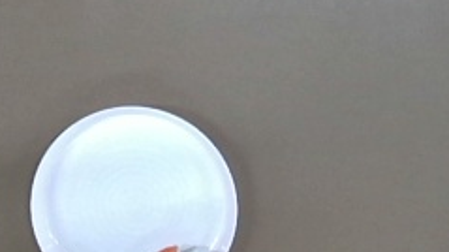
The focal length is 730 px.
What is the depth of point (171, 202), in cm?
65.3
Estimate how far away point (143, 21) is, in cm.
63.7
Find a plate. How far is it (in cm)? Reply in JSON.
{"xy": [132, 183], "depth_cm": 65.3}
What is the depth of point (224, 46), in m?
0.637
